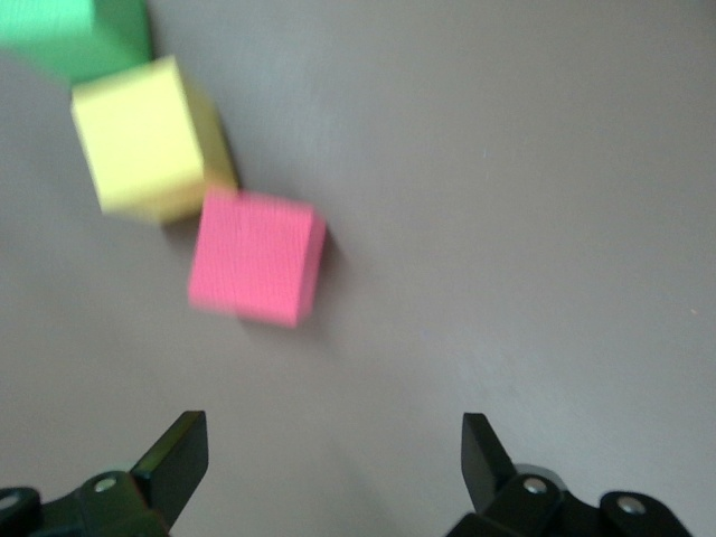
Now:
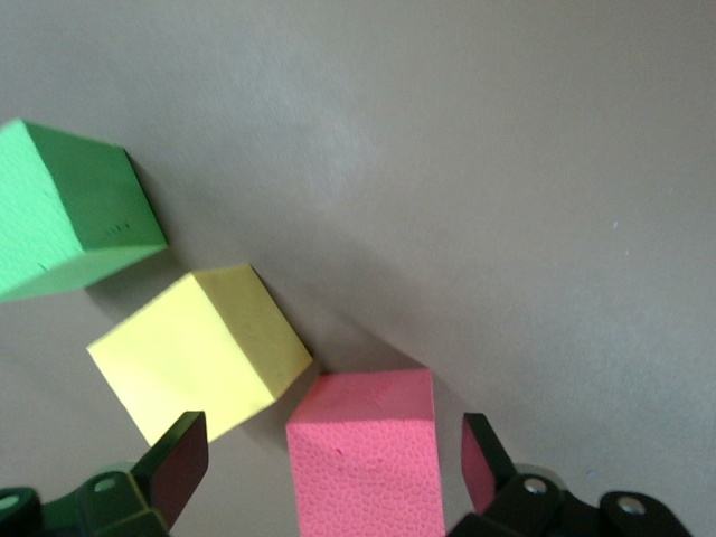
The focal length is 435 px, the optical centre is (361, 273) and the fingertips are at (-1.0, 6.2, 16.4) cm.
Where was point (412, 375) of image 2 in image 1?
[303, 204]
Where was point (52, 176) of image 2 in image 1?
out of view
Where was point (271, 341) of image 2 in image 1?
[214, 151]
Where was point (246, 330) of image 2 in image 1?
[200, 127]
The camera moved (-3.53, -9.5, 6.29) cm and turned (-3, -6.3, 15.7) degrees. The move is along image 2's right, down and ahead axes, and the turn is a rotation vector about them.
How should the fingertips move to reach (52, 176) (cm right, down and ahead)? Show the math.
In image 1: out of view, so can't triangulate
Depth by eye ≈ 17.8 cm
Right of the camera ≈ -12.8 cm
Down from the camera ≈ -4.0 cm
Offset = (right, down, depth) − fingertips = (-12.8, -4.0, 17.8) − (-1.0, 6.2, 16.4) = (-11.8, -10.2, 1.4) cm
Would closing now pinch that exact spot? no
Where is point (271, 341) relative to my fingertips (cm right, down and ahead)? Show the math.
In image 1: (214, 151)
Lens distortion: small
Corrected for the turn = (214, 151) rotated by (3, 6.3, -15.7) degrees = (234, 168)
Shift in y = 168 − 341 = -173 px
Pixels from centre = 168 − 273 = -105 px
Depth = (focal length × move down − pixels from centre × move ahead) / shift = (435 × (-9.5) − (-105) × 6.29) / (-173) = (-4132.5 − (-660.45)) / (-173) = -3472.05 / (-173) = 20.1 cm
Right of the camera = (x − centre x) × depth / focal length = (271 − 361) × 20.1 / 435 = -4.2 cm
Down from the camera = (y − centre y) × depth / focal length = (341 − 273) × 20.1 / 435 = 3.1 cm
Offset = (right, down, depth) − fingertips = (-4.2, 3.1, 20.1) − (-1.0, 6.2, 16.4) = (-3.2, -3.1, 3.7) cm
Would closing now pinch that exact spot? no
